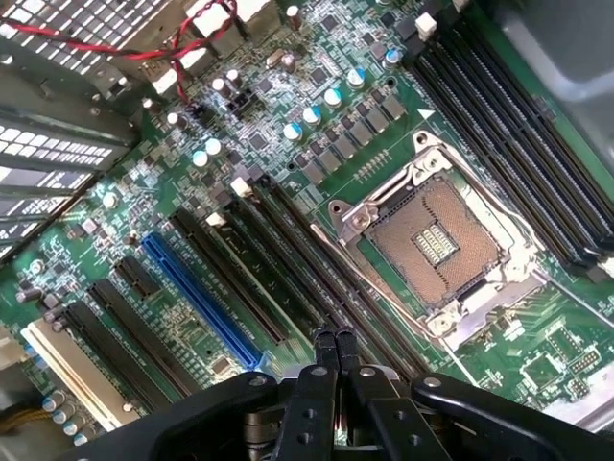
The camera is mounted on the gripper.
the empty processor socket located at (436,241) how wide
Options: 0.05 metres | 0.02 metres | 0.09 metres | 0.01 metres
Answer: 0.05 metres
